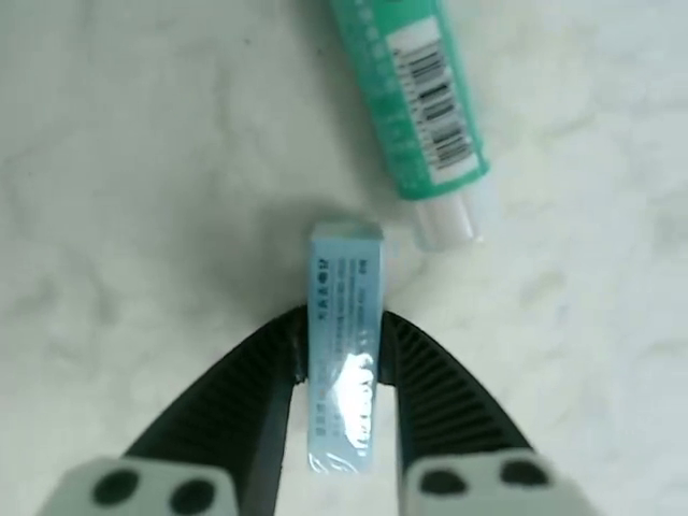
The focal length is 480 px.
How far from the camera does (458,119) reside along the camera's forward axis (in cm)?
10.3

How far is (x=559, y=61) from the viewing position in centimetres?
11.4

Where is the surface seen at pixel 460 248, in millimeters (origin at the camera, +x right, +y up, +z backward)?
(27, 2, -123)

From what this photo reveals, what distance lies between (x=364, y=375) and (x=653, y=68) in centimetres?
10.1

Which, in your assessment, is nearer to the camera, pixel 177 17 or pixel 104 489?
pixel 104 489

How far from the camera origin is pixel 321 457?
0.12 meters

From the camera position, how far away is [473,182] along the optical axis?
0.354 ft

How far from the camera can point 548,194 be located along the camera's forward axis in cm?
12.2

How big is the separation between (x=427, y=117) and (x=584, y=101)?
0.140 ft

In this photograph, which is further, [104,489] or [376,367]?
[376,367]

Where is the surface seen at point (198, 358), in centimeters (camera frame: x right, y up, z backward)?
(-3.9, -2.5, -12.3)

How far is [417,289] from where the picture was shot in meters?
0.12

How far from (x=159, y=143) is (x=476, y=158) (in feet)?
0.23

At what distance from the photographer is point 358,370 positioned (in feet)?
0.38

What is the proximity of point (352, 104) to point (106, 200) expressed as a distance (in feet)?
0.20

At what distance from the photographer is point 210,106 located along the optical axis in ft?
0.36

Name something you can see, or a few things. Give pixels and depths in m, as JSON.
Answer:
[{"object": "blue eraser", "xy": [344, 268], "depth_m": 0.113}, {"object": "glue stick", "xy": [414, 97], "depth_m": 0.101}, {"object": "worktop", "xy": [129, 161], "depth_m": 0.110}]
